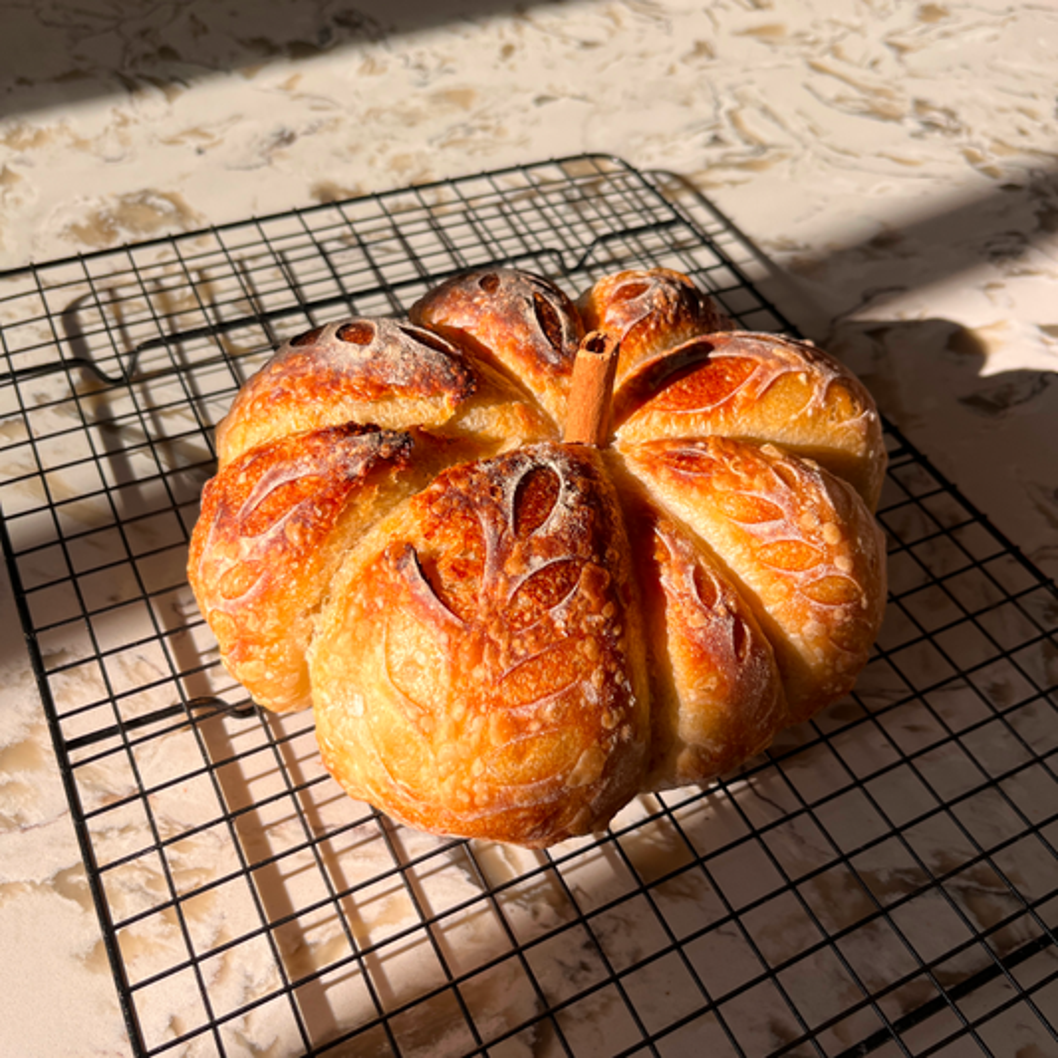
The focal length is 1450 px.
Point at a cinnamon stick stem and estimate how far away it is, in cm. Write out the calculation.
Position in the image: (592, 390)
Edge pixels: (582, 443), (602, 332)
Size in the image = sqrt((602 - 582)^2 + (443 - 332)^2) = 113 px
True size ≈ 3.5 cm
Depth = focal length * true size / size in the image = 1450 * 3.5 / 113 = 44.9 cm
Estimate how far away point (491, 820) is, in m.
0.429
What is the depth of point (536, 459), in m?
0.452
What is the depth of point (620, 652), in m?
0.428
